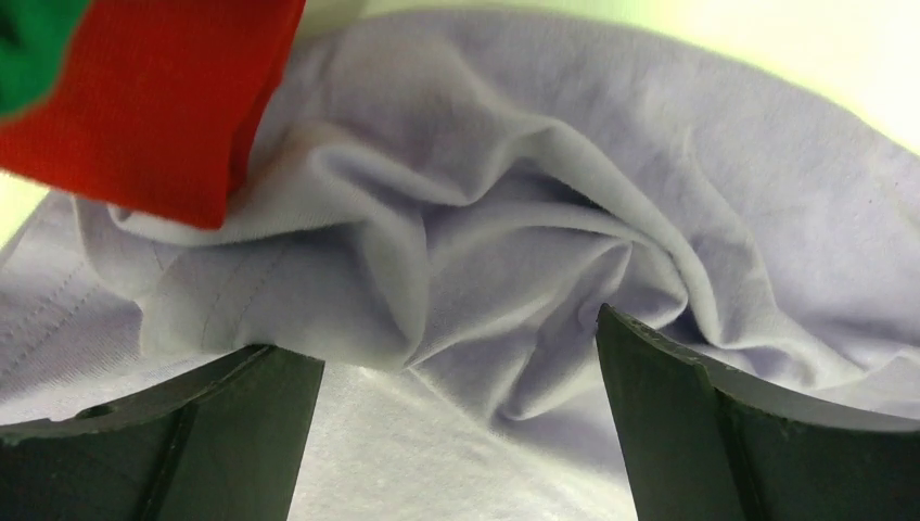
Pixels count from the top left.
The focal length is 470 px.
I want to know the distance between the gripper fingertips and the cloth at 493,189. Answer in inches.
It's 1.7 in.

